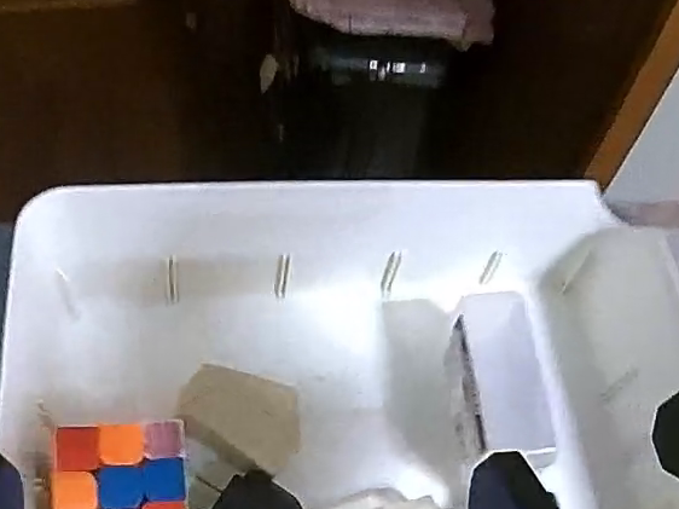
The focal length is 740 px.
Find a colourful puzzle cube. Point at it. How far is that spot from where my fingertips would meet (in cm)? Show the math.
Where the fingertips would meet: at (237, 461), depth ≈ 13.1 cm
Colourful puzzle cube: at (119, 479), depth ≈ 27.4 cm
Forward = object depth - fingertip depth = 27.4 - 13.1 = 14.3 cm
Right of the fingertips ≈ -4.6 cm
Down from the fingertips ≈ 4.6 cm
Total distance = √(forward² + right² + down²) = √(14.3² + (-4.6)² + 4.6²) = 15.7 cm
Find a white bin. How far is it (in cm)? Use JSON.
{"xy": [328, 288], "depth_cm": 38.6}
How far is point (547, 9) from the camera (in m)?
0.77
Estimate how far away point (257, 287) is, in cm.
38.2
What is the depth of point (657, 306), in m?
0.32
